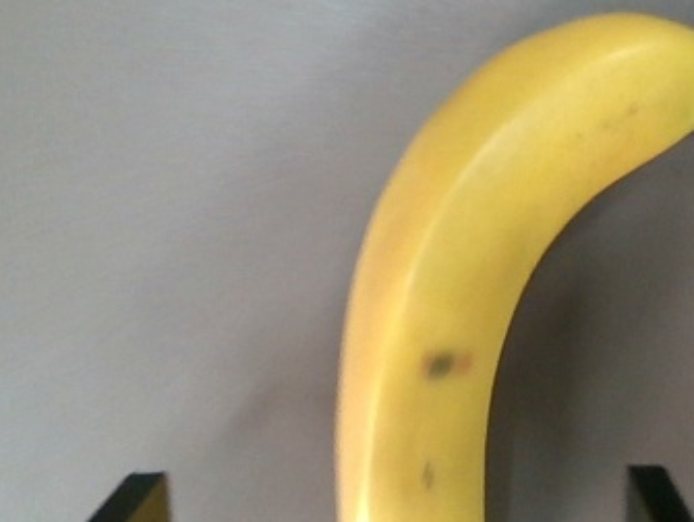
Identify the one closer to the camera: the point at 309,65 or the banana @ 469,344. It's the banana @ 469,344.
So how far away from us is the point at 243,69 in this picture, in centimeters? Looks like 20.2 cm.
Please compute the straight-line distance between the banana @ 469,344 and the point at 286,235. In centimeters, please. About 6.4 cm apart.
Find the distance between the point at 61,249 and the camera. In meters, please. 0.219 m.
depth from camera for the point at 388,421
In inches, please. It's 6.8 in away.
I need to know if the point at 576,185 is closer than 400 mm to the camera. Yep
